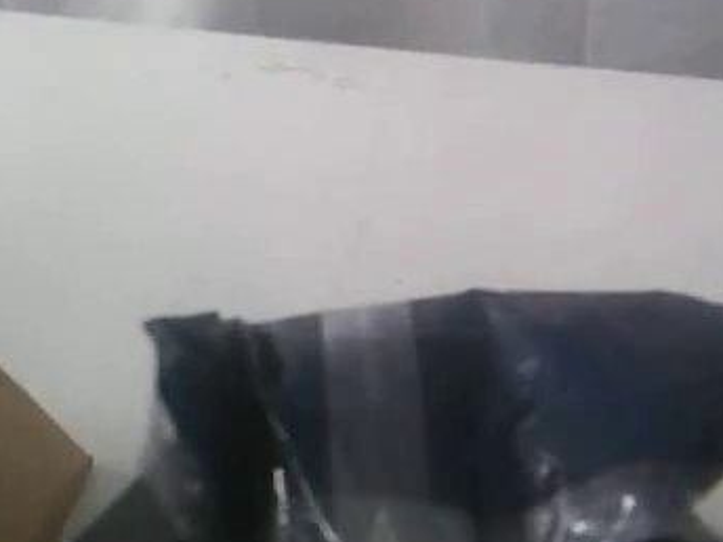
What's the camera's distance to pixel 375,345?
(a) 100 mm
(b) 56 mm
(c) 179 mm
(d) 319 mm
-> a
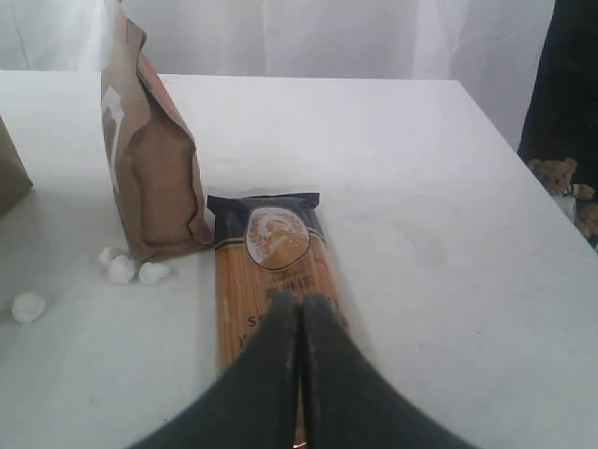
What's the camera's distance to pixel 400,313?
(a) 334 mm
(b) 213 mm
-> a
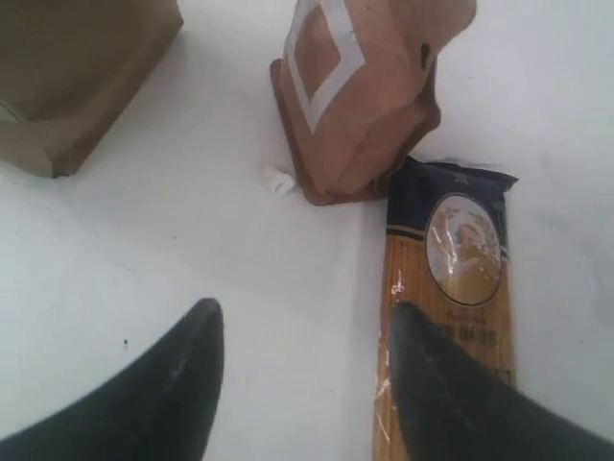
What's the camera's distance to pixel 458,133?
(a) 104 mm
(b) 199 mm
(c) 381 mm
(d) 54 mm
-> c
